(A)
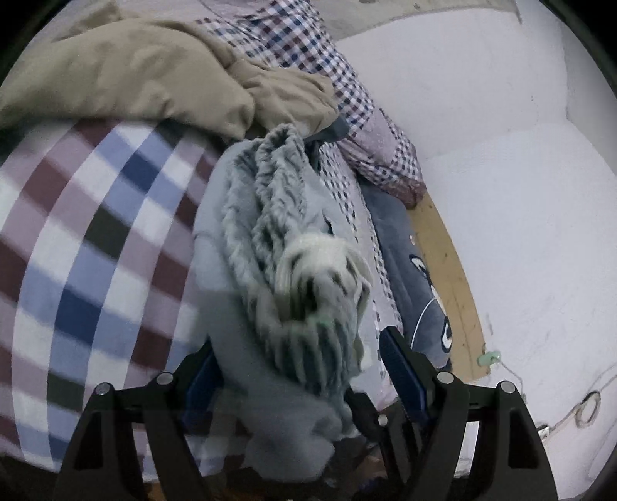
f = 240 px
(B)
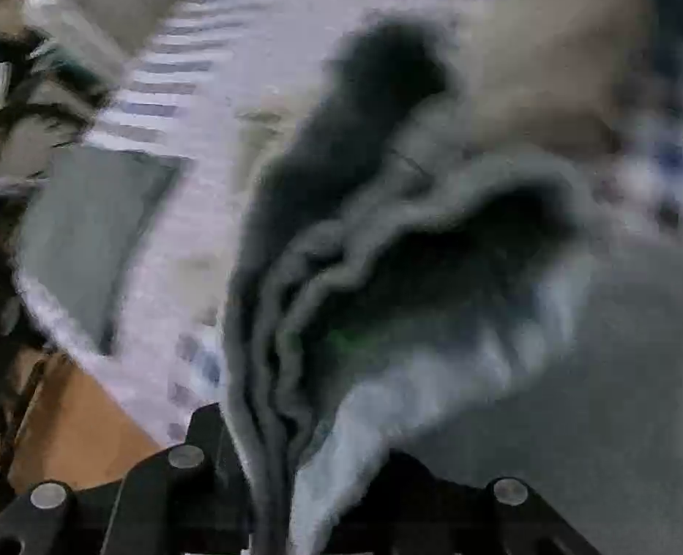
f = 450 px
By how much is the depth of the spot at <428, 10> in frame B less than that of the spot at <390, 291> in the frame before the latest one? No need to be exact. 0.44 metres
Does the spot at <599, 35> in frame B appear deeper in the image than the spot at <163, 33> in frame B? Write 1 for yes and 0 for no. 0
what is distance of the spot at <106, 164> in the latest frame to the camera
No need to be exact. ~0.59 metres
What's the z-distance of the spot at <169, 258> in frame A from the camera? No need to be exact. ~0.13 metres
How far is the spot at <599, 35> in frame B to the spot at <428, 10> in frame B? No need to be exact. ~0.28 metres
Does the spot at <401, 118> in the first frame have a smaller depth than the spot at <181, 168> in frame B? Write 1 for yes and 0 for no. 0
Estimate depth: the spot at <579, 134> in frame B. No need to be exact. ~0.28 metres
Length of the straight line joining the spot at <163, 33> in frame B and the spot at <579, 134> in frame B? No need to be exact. ~0.93 metres
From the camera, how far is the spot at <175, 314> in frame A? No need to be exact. ~0.12 metres
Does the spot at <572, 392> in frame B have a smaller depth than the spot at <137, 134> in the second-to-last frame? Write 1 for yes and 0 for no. 0
